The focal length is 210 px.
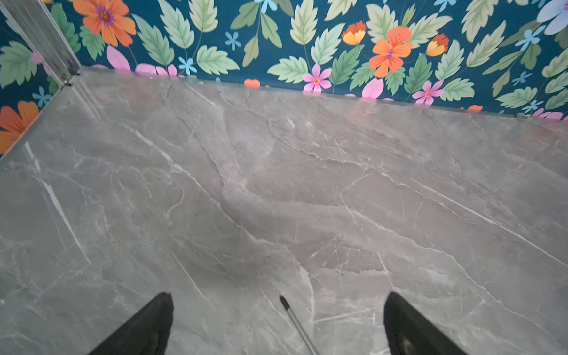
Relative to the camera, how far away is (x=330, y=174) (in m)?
0.327

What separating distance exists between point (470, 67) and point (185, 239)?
0.588m

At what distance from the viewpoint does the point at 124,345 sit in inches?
2.42

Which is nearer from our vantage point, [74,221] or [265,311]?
[265,311]

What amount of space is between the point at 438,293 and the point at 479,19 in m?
0.428

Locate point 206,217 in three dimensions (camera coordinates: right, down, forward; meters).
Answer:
(-0.096, 0.046, 0.260)

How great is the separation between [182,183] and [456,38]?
52.2 centimetres

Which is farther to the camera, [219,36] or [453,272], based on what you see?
[219,36]

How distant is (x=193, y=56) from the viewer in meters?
0.396

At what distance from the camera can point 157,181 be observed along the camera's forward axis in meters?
0.279

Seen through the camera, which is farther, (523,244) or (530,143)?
(530,143)

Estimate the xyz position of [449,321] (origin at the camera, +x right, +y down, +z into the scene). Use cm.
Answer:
(18.2, 14.8, 23.5)

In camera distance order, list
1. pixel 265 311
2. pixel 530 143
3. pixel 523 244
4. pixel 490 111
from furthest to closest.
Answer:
1. pixel 490 111
2. pixel 530 143
3. pixel 523 244
4. pixel 265 311

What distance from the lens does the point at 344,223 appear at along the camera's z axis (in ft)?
0.932

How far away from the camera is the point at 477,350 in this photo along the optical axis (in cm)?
22.4

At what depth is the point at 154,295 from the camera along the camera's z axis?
0.686ft

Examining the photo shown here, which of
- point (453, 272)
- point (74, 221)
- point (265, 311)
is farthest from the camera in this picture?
point (453, 272)

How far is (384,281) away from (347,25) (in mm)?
378

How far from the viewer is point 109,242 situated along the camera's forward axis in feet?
0.754

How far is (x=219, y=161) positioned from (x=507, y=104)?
2.114ft

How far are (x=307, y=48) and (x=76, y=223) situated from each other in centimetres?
41.7

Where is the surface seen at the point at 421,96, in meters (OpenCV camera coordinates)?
(0.302, -0.167, 0.479)

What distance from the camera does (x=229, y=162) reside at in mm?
311
